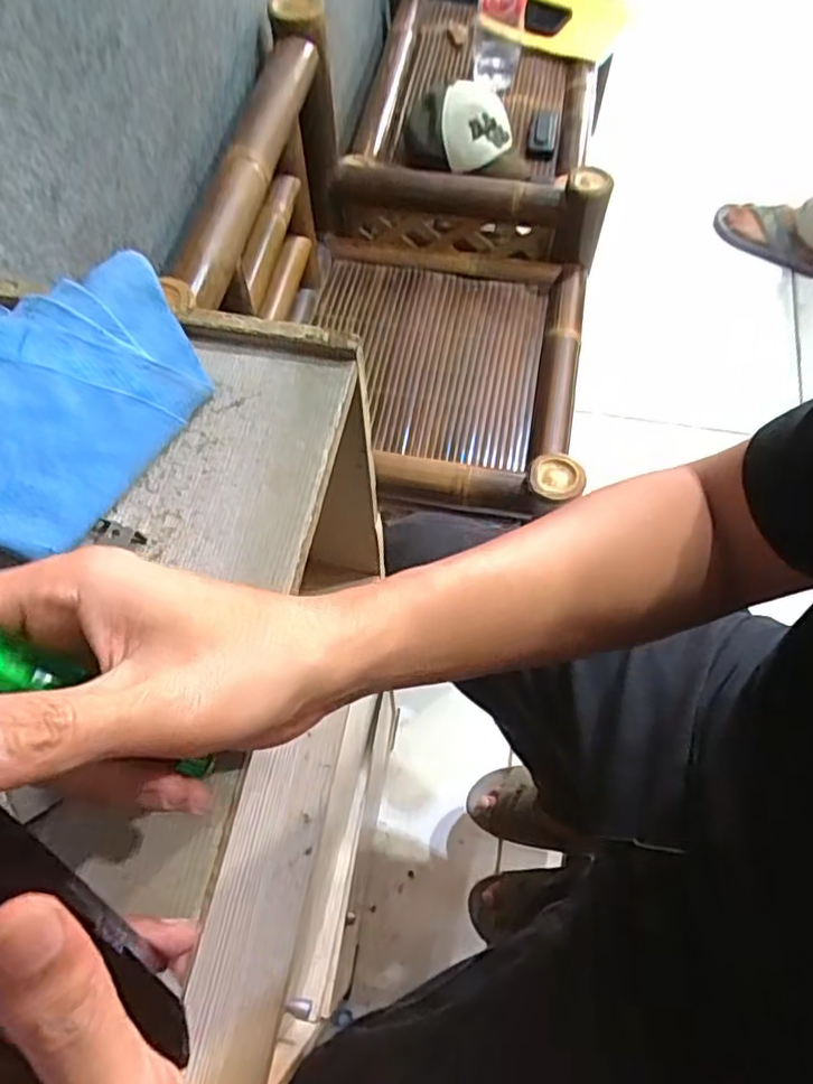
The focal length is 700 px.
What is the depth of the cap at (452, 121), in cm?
125.4
